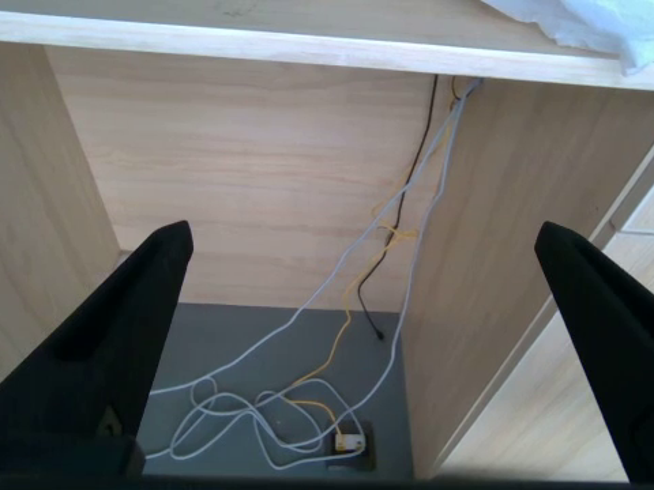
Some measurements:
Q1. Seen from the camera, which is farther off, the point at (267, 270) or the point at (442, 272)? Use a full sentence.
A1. Given the point at (267, 270) and the point at (442, 272), the farther one from the lens is the point at (267, 270).

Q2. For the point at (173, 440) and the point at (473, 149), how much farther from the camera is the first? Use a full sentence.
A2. The camera's distance to the point at (173, 440) is greater than its distance to the point at (473, 149) by 280 mm.

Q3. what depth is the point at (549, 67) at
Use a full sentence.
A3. From the look of it, the point at (549, 67) is 300 mm from the camera.

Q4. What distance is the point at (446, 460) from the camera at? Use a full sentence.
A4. From the viewpoint of this photo, the point at (446, 460) is 839 mm away.

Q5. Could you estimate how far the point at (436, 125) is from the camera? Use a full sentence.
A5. From the lens, the point at (436, 125) is about 878 mm away.

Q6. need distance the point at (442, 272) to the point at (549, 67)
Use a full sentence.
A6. In the real scene, the point at (442, 272) and the point at (549, 67) are separated by 639 mm, point to point.

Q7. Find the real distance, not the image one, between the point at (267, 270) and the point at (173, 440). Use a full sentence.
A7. Taking depth into account, the point at (267, 270) and the point at (173, 440) are 445 mm apart.

